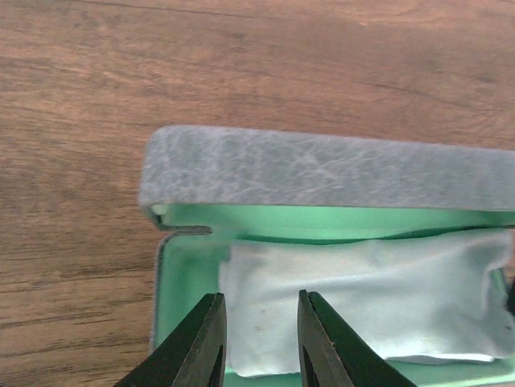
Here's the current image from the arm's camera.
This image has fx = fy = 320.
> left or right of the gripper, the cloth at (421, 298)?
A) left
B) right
B) right
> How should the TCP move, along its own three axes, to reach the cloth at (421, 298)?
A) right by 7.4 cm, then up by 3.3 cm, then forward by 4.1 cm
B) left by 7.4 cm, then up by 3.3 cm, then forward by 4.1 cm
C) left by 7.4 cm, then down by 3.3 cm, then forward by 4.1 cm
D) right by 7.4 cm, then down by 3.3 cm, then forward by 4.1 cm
D) right by 7.4 cm, then down by 3.3 cm, then forward by 4.1 cm
